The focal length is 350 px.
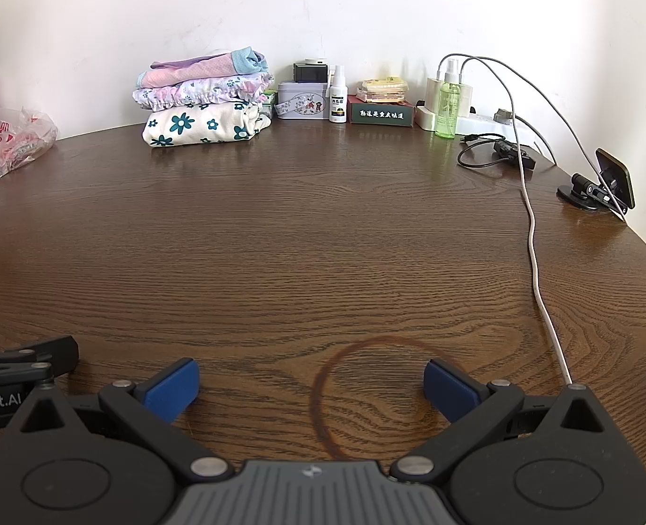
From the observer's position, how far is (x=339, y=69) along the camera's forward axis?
1.642 ft

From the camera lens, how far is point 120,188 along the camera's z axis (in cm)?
33.1

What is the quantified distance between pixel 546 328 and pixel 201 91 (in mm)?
475

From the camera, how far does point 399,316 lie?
183 mm

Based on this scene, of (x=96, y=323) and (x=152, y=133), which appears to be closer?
(x=96, y=323)

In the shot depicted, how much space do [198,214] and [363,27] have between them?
496 mm

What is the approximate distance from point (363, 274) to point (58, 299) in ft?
0.665

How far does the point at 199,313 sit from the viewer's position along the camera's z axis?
0.180 meters

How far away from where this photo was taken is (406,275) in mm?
213

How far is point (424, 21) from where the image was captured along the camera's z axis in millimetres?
512

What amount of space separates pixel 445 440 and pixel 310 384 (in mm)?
90

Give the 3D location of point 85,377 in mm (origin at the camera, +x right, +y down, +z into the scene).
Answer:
(-116, 55, 135)

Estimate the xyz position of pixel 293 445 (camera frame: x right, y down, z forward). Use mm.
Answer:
(-11, 70, 121)

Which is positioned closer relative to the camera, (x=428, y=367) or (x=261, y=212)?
(x=428, y=367)

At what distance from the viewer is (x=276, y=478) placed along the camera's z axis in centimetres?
5.1

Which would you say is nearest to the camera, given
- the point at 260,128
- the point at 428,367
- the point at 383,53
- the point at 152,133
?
the point at 428,367

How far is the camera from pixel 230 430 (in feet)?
0.409

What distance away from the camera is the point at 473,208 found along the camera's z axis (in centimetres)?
29.8

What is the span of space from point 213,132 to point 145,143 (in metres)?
0.132

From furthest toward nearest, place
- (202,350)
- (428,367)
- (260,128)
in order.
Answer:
(260,128)
(202,350)
(428,367)

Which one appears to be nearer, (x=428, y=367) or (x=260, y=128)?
(x=428, y=367)

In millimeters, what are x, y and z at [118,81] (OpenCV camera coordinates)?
(-424, -387, 576)

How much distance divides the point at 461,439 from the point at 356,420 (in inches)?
2.97
